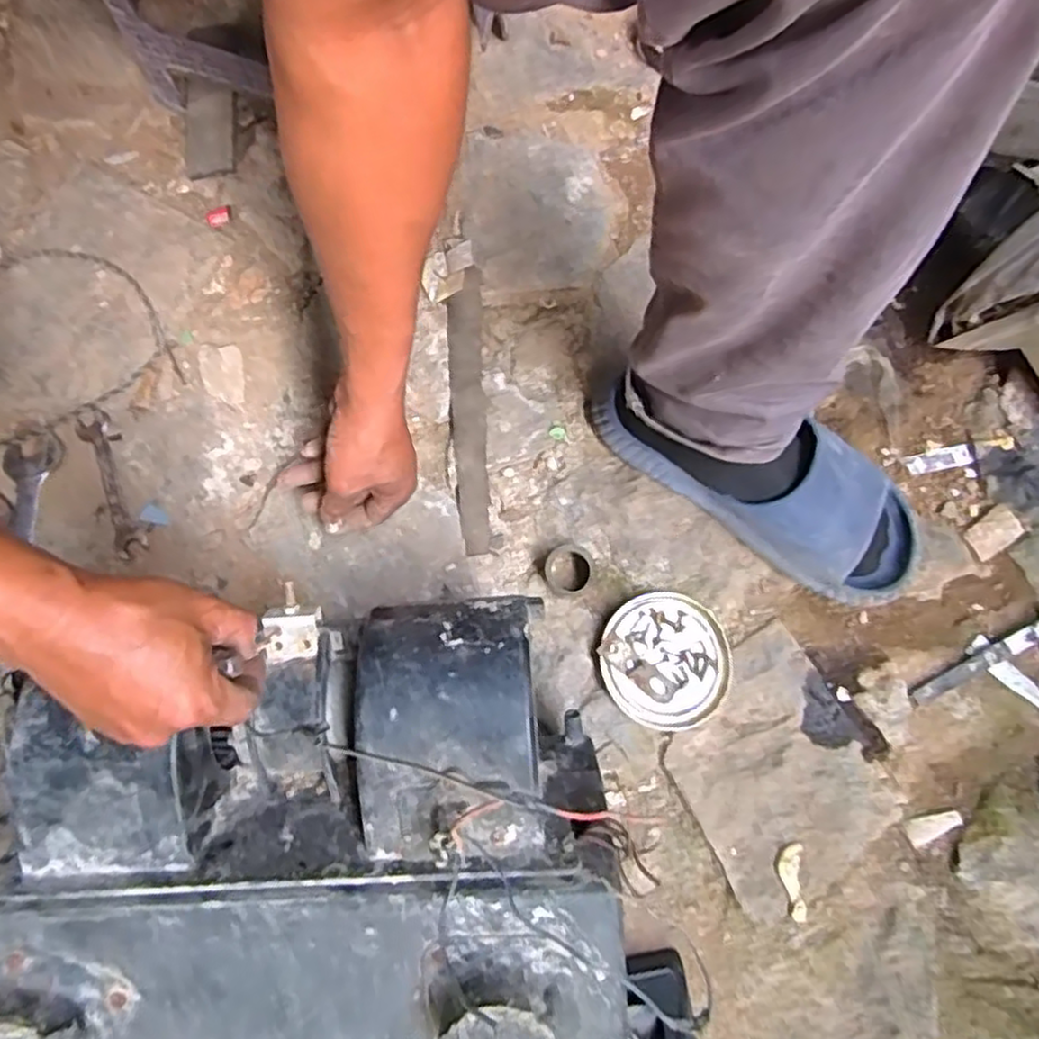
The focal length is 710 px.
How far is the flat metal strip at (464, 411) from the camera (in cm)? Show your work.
Edges: (462, 269), (473, 556)
Physical size parallel to the image plane ~ 25.8 cm
Apparent size = sqrt((473 - 462)**2 + (556 - 269)**2) = 287 px
Depth = focal length * physical size / apparent size = 710 * 25.8 / 287 = 63.8 cm
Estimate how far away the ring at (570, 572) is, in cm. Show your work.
Edges: (541, 570), (593, 570)
Physical size parallel to the image plane ~ 4.4 cm
Apparent size = 593 - 541 = 52 px
Depth = focal length * physical size / apparent size = 710 * 4.4 / 52 = 60.1 cm
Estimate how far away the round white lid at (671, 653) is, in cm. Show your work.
Edges: (662, 590), (662, 732)
Physical size parallel to the image plane ~ 11.7 cm
Apparent size = 732 - 590 = 142 px
Depth = focal length * physical size / apparent size = 710 * 11.7 / 142 = 58.5 cm
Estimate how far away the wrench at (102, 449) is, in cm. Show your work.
Edges: (87, 405), (138, 553)
Physical size parallel to the image plane ~ 14.2 cm
Apparent size = sqrt((138 - 87)**2 + (553 - 405)**2) = 157 px
Depth = focal length * physical size / apparent size = 710 * 14.2 / 157 = 64.2 cm
